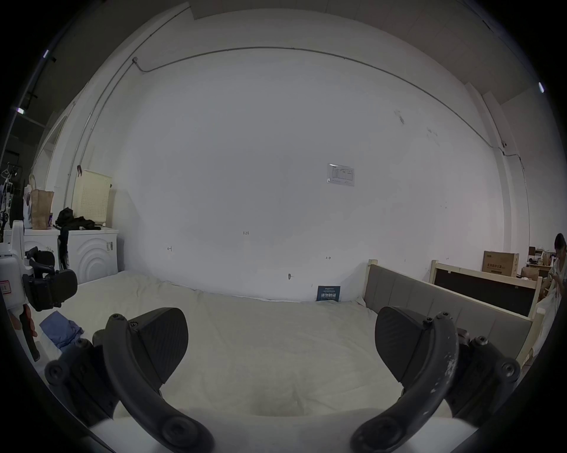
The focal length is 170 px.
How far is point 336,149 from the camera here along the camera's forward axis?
1.214m

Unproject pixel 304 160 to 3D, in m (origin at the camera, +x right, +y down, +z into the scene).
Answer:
(0.154, -0.503, 1.204)

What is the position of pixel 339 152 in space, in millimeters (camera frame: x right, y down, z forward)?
(444, -595, 1214)

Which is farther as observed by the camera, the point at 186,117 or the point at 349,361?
the point at 186,117

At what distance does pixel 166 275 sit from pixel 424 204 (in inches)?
94.85

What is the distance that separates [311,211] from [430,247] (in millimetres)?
1279

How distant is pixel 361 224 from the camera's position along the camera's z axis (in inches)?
47.47

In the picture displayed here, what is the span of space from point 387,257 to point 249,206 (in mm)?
1180

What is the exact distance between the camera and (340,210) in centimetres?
120.3

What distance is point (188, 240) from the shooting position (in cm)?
116.3

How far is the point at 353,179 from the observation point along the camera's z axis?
3.978 feet

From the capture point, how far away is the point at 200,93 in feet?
3.892

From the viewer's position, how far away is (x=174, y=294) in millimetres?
893

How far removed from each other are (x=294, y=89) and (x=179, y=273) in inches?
74.74

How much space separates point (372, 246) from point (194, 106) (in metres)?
2.041

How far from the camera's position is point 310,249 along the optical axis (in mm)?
1189

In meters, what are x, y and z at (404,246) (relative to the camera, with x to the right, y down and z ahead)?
(1.052, 0.167, 1.213)

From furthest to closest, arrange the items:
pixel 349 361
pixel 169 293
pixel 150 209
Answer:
pixel 150 209 → pixel 169 293 → pixel 349 361

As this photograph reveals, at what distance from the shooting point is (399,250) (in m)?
1.210

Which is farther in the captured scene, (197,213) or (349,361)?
(197,213)

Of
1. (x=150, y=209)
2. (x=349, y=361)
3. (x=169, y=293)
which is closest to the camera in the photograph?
(x=349, y=361)

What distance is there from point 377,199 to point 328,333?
1.062 metres

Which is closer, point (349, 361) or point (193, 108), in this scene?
point (349, 361)
